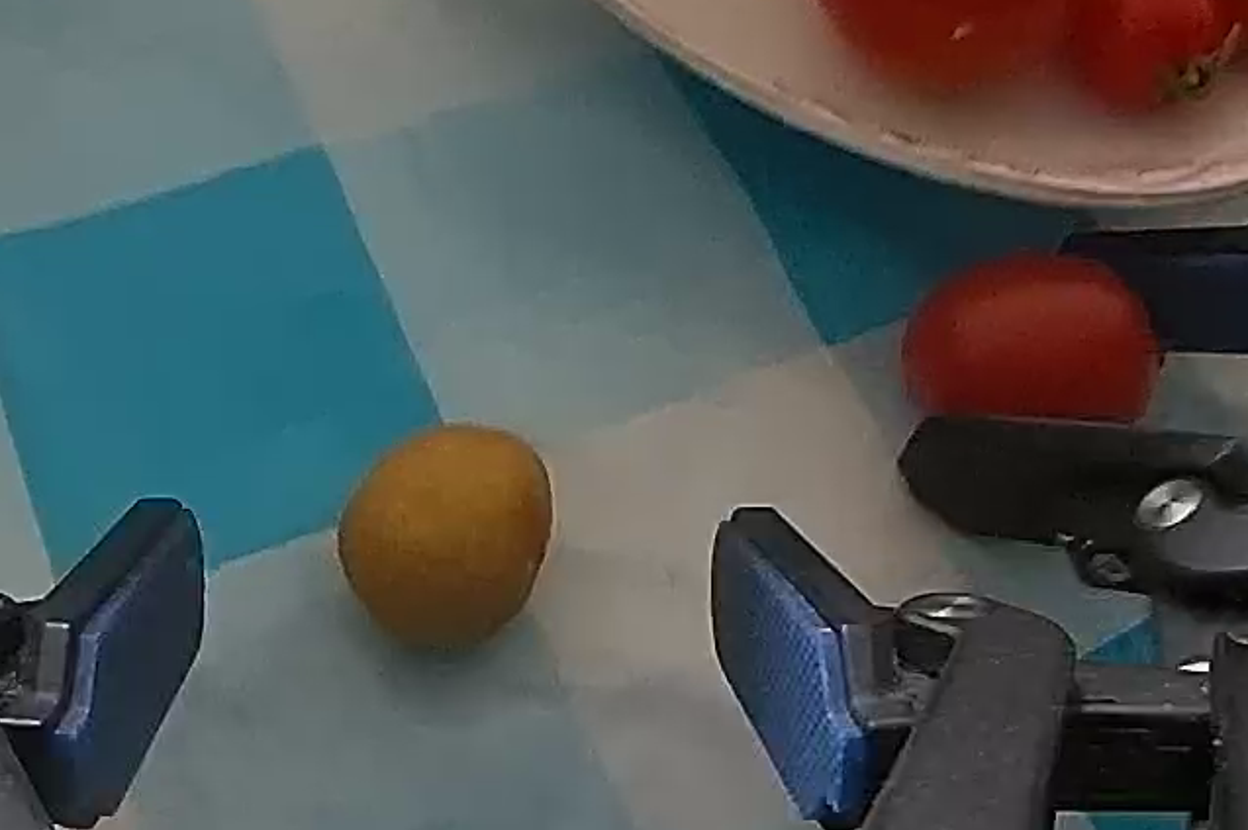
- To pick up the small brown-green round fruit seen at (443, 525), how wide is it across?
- 2.4 centimetres.
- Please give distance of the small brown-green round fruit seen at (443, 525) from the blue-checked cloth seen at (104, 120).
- 8.9 centimetres.
